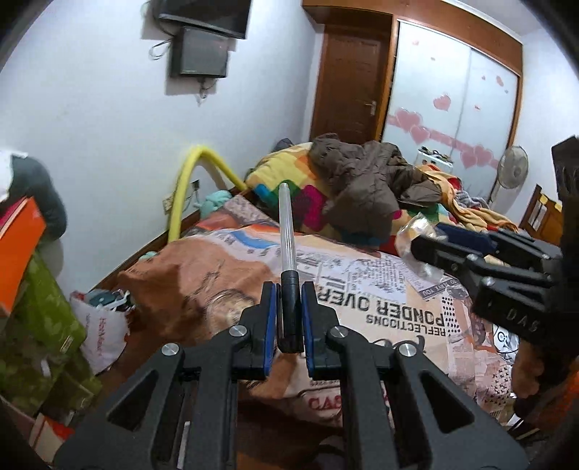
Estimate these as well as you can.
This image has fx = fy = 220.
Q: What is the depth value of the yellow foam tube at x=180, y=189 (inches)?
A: 44.3 in.
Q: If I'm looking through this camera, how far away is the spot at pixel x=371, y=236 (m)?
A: I'd estimate 0.685 m.
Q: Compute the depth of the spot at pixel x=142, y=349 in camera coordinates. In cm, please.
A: The spot at pixel x=142, y=349 sits about 66.7 cm away.
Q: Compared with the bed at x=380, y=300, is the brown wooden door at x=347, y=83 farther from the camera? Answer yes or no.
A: yes
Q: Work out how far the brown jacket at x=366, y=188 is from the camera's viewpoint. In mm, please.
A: Looks like 589 mm.
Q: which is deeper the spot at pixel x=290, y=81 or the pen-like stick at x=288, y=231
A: The spot at pixel x=290, y=81 is the farther one.
